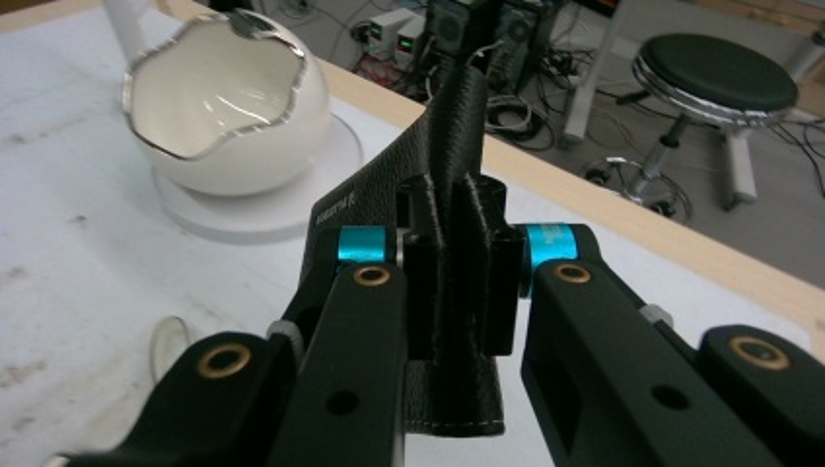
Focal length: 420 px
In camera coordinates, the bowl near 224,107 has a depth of 12.3 in.
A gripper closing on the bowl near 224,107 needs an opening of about 4.7 in.
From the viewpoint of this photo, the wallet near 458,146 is 5.5 in away.
